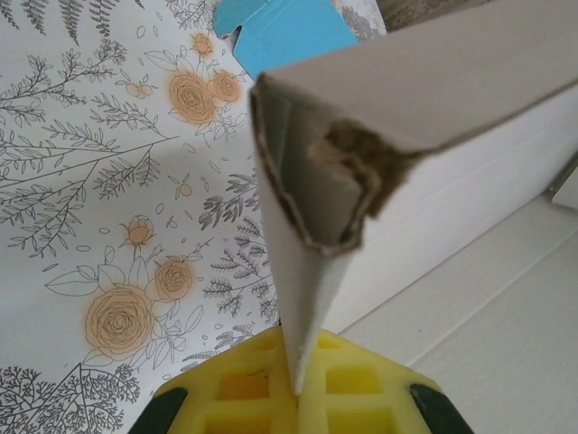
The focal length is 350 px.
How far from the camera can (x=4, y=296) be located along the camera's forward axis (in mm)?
171

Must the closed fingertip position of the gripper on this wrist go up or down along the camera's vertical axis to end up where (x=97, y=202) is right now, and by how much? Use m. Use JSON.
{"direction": "up", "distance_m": 0.044}

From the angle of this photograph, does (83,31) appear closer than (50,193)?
No

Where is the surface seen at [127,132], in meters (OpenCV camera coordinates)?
(-0.110, -0.057, 0.235)

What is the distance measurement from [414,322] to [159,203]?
6.95 inches

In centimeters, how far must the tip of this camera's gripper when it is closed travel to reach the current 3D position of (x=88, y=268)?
16.0

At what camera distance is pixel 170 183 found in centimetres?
25.0

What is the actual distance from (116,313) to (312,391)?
182mm

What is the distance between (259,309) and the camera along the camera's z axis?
11.22 inches

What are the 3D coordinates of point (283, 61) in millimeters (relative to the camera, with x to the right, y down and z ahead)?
(-9, -158, 354)

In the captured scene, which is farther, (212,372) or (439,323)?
(439,323)

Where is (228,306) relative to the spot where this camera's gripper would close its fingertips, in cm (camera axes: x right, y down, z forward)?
(-4.9, 3.3, 17.0)

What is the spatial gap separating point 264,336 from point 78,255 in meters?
0.162

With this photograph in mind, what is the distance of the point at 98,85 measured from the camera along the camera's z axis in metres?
0.227

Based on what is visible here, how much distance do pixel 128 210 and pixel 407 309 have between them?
0.177m

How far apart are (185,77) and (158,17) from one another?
49 millimetres

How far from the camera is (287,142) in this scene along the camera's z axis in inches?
2.24

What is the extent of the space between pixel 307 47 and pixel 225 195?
21.6cm

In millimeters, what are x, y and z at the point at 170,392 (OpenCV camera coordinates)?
(-22, 31, 62)

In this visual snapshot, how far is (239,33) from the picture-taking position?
1.101ft

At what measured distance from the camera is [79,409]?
18.4cm

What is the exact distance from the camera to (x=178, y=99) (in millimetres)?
270

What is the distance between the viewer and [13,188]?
0.601 feet

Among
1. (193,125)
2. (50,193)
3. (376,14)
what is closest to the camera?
(50,193)

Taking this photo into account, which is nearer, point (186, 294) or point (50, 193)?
point (50, 193)

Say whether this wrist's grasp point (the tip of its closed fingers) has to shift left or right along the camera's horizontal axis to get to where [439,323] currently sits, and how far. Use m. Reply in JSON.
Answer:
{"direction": "right", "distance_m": 0.068}

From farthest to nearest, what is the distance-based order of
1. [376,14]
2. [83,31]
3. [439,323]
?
[376,14] > [83,31] > [439,323]
